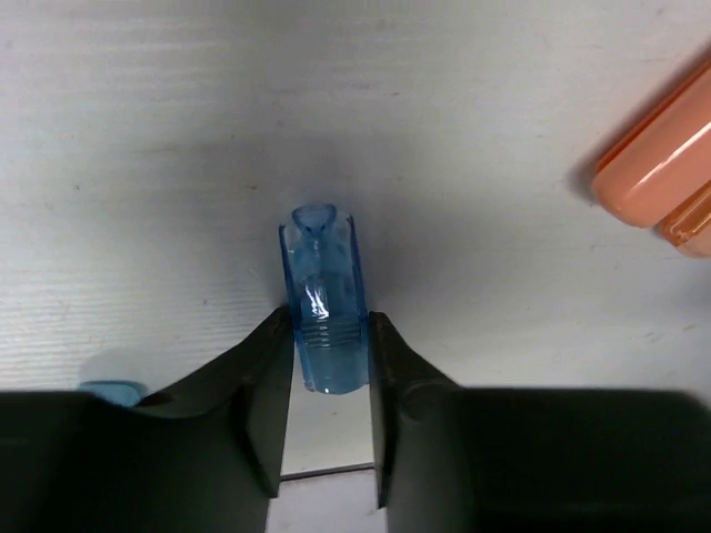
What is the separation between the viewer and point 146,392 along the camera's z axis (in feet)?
0.551

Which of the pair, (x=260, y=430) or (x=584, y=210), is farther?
(x=584, y=210)

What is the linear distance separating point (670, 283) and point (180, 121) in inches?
7.38

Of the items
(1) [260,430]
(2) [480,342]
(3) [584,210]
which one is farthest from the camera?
(2) [480,342]

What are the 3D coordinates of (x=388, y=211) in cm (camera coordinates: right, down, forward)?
(1.2, -1.7, 12.4)

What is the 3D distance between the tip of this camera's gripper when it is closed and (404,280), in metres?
0.028

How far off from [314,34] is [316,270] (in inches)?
2.39

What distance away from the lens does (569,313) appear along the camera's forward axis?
176mm

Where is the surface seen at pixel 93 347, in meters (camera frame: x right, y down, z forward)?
(-0.085, 0.025, 0.145)

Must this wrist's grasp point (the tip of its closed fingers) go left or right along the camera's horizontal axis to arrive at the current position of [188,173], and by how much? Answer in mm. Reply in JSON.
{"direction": "left", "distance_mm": 33}

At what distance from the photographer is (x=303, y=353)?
0.146 metres

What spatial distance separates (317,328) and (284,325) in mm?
14

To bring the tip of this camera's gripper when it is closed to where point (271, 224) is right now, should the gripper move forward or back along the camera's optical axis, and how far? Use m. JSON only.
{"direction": "back", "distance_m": 0.029}

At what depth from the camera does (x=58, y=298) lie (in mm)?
127

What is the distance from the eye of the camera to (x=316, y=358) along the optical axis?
14.5 centimetres

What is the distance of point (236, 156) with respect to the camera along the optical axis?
0.105m

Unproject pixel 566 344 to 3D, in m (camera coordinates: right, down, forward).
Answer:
(0.098, 0.033, 0.194)

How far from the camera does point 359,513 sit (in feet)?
1.006

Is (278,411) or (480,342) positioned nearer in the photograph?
(278,411)

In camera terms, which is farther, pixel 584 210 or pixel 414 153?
pixel 584 210

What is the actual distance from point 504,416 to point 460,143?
92 millimetres

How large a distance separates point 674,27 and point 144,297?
0.155 metres

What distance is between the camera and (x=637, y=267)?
16.2 centimetres

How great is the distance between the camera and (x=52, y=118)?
3.61 inches

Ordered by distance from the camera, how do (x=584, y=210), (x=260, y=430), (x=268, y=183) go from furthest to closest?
(x=584, y=210)
(x=268, y=183)
(x=260, y=430)

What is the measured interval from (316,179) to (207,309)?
5.9 centimetres

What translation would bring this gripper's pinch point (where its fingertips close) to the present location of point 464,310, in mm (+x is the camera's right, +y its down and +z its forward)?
(49, -2, 14)
